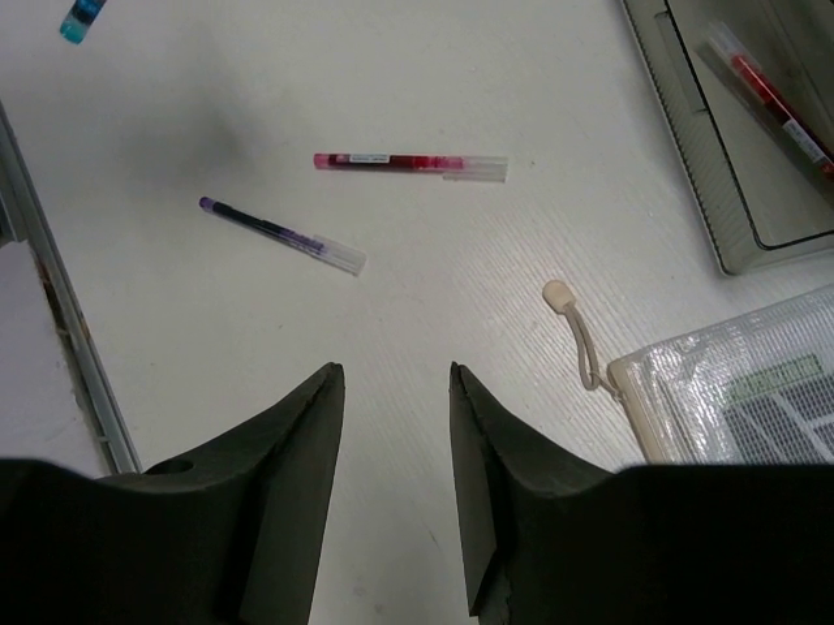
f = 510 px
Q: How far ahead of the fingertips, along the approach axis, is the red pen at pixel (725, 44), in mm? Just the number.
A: 279
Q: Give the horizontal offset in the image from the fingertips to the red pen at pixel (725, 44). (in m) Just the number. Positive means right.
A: 0.212
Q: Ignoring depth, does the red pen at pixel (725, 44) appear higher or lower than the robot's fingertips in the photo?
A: higher
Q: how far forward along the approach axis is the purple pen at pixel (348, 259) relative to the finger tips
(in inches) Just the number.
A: 7.0
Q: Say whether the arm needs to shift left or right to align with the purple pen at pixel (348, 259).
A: left
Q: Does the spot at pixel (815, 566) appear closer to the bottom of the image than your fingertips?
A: yes
